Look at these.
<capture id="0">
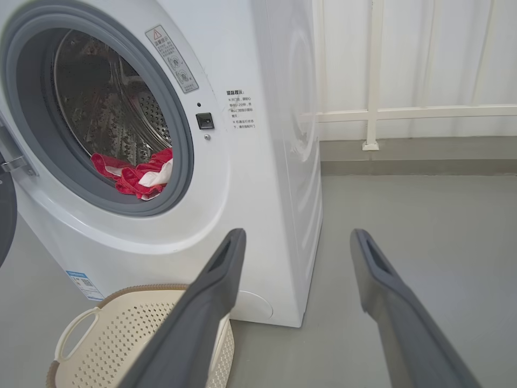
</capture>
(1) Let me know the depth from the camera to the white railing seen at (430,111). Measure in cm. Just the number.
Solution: 88.3
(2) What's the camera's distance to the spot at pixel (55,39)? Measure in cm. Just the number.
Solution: 40.2
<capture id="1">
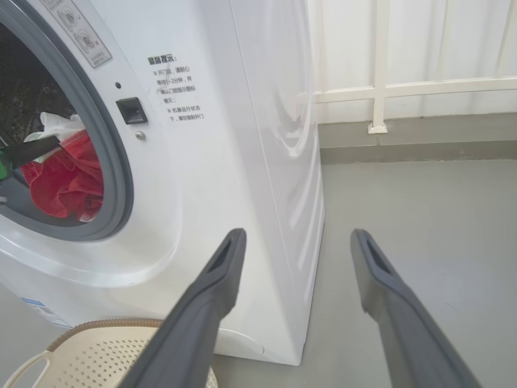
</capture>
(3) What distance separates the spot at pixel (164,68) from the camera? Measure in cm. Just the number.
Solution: 18.0
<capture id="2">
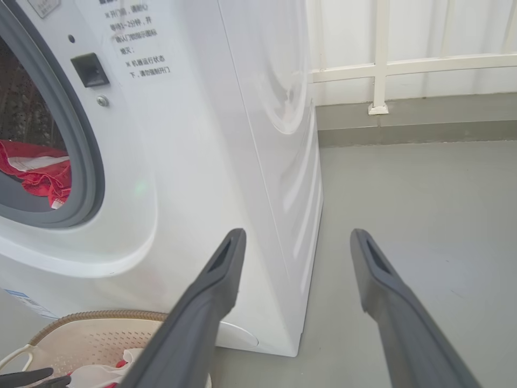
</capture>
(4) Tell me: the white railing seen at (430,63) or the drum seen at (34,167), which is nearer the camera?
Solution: drum
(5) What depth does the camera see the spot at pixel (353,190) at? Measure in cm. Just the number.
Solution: 68.0
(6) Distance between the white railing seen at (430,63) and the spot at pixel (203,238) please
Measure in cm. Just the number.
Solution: 83.5
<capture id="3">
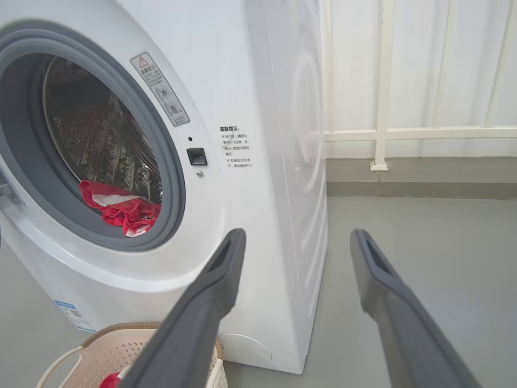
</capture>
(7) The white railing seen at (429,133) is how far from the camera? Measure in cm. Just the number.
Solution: 85.3
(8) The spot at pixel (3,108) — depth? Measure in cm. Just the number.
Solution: 38.9
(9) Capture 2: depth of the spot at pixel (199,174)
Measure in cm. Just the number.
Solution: 20.1
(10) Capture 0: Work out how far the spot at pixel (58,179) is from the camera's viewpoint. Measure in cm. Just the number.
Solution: 50.2
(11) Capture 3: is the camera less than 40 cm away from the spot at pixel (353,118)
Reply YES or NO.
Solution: NO
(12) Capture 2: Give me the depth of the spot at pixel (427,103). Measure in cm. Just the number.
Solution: 81.1
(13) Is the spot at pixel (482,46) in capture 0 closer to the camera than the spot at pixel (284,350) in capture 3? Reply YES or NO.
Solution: NO
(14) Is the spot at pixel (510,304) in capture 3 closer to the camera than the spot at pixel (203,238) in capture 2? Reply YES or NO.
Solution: NO
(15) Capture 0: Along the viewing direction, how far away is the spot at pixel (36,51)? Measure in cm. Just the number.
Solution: 40.0
